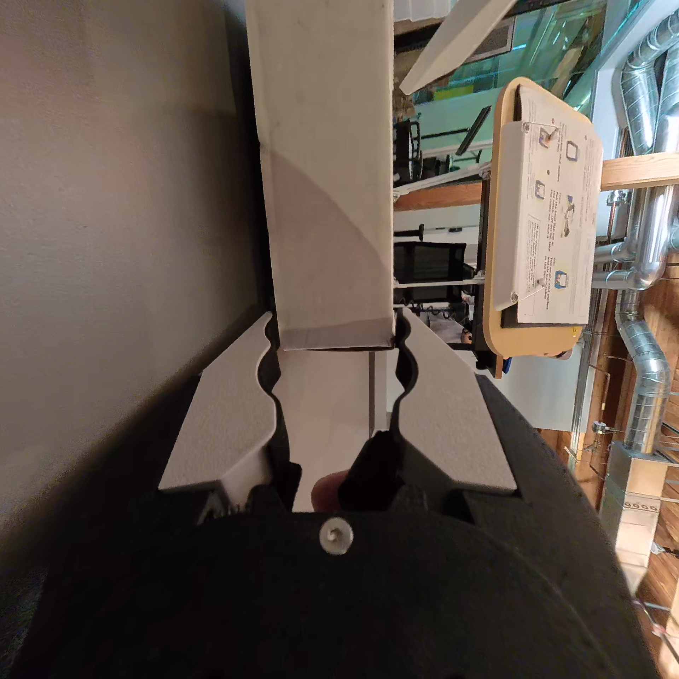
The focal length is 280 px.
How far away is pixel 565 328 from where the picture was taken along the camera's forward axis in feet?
1.43

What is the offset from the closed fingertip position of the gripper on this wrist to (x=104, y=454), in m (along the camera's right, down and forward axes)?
(-0.063, 0.045, -0.077)

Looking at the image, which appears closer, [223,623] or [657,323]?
[223,623]

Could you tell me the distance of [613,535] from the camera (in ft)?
9.05

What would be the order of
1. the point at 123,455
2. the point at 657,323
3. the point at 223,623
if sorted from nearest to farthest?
the point at 223,623, the point at 123,455, the point at 657,323

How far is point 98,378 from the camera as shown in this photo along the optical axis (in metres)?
0.07

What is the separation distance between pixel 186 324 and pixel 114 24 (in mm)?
82

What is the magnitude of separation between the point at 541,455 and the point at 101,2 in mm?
156

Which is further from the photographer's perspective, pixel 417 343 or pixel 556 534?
pixel 417 343

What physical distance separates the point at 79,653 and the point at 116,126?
108mm

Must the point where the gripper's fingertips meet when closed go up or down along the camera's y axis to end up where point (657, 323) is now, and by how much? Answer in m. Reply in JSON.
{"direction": "up", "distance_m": 0.158}

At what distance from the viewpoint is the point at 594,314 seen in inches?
144.46

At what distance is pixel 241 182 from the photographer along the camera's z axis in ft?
0.41

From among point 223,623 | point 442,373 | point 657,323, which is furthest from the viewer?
point 657,323

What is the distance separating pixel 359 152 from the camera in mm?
111

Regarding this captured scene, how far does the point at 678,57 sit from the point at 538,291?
364.6 cm

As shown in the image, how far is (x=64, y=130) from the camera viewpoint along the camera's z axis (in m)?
0.07

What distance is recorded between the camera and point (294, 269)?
122 millimetres

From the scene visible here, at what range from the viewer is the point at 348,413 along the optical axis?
313 millimetres

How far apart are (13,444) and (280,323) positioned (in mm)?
85

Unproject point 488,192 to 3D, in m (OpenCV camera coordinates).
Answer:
(0.780, -0.771, 1.491)

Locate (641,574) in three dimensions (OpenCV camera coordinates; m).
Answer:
(2.917, 2.265, 2.750)

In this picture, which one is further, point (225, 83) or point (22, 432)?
point (225, 83)

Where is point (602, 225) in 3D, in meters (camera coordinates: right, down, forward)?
(2.911, -1.267, 3.154)

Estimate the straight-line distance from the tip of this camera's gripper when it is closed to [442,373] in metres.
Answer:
0.07

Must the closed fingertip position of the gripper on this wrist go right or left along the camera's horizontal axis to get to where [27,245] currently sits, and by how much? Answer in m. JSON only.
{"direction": "left", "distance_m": 0.066}
